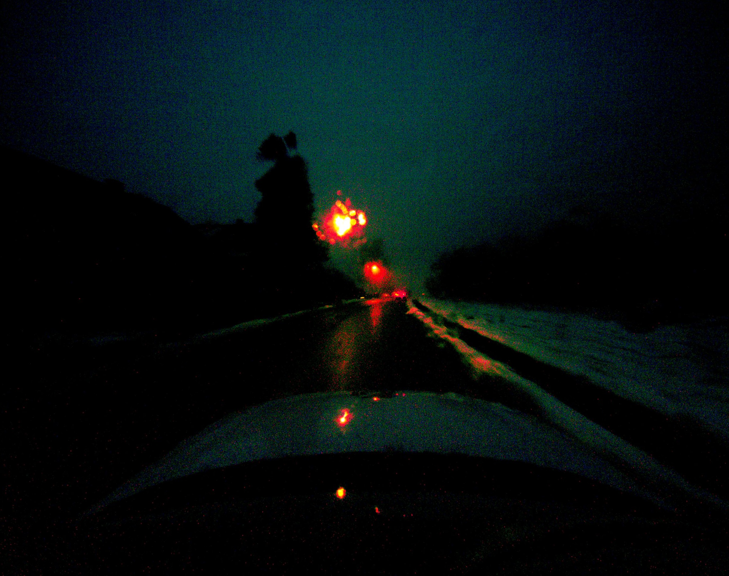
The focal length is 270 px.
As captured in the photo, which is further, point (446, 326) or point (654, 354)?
point (446, 326)

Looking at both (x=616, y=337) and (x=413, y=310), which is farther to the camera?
(x=413, y=310)

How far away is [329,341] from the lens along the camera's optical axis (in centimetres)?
765

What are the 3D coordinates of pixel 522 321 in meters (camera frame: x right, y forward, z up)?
(6.01, 10.75, -1.35)

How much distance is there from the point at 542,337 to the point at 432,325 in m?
3.59

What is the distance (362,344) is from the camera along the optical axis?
24.2 feet

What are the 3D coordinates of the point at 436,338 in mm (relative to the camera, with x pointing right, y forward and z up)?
(1846, 7585, -1421)

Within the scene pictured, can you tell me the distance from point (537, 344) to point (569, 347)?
0.57 metres

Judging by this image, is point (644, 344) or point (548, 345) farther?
point (644, 344)

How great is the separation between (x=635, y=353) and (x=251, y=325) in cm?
1139

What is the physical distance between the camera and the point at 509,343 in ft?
20.7

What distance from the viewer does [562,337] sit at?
6.69 meters

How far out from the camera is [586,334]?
763 centimetres

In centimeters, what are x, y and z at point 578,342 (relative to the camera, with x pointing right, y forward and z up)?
(439, 572, -116)

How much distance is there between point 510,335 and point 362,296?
43765mm

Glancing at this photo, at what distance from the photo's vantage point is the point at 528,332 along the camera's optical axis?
711 centimetres

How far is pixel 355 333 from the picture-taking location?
9144 millimetres

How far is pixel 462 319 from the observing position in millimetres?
10679

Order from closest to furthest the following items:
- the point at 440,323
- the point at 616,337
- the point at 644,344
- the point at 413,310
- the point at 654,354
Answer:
the point at 654,354, the point at 644,344, the point at 616,337, the point at 440,323, the point at 413,310

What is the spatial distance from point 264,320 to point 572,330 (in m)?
11.6

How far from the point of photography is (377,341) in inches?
300

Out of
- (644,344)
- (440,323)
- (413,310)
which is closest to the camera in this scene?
(644,344)

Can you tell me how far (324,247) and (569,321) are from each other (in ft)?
93.3
